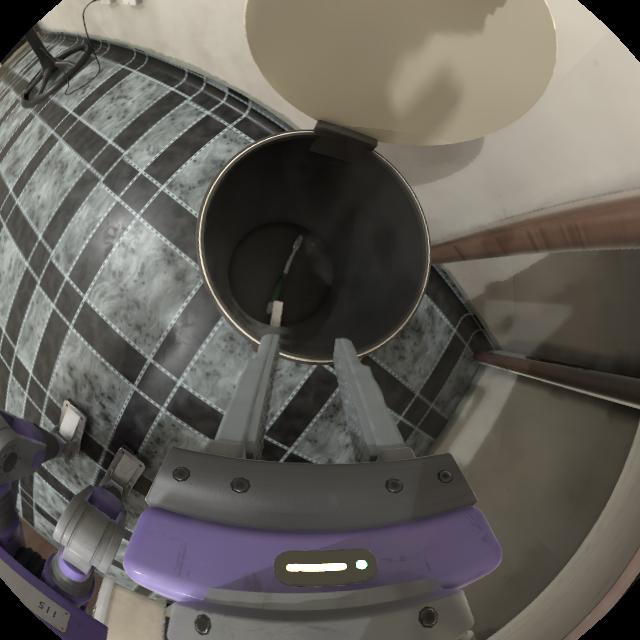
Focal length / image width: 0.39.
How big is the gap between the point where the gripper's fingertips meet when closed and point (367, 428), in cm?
8.9

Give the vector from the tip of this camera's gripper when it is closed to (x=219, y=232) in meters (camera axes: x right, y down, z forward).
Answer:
(-0.119, -0.130, 0.117)

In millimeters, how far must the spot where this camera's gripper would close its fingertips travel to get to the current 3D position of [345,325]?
198

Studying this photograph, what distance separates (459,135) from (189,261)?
0.539m

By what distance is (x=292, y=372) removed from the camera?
577 mm

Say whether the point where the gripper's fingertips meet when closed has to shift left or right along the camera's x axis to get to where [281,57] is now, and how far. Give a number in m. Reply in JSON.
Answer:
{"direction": "left", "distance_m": 0.022}

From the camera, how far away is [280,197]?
378 mm

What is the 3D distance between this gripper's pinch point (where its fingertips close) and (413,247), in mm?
200

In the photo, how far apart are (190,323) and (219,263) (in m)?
0.244

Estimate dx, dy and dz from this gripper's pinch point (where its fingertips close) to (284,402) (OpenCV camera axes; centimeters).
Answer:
(-7.7, 18.2, 40.9)

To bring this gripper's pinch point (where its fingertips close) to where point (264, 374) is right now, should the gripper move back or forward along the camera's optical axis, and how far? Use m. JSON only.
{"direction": "back", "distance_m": 0.053}

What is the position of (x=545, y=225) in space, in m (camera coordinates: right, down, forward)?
(0.304, -0.127, 0.217)

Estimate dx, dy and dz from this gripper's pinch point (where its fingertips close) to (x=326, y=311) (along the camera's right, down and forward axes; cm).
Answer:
(2.2, -3.6, 33.5)

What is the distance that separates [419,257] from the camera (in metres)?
0.271

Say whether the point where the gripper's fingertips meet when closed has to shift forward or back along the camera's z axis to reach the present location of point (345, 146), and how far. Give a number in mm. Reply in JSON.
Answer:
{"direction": "forward", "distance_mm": 60}

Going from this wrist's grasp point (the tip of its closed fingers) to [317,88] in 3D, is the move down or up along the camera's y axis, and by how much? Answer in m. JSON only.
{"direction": "up", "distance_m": 0.227}

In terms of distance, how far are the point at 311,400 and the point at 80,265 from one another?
0.692 m

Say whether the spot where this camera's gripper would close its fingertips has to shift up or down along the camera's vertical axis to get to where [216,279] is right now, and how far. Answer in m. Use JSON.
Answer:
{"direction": "up", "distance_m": 0.063}

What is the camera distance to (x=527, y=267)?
387 mm

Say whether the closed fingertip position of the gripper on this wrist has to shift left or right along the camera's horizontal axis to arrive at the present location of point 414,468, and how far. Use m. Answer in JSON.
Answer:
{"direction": "right", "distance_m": 0.034}
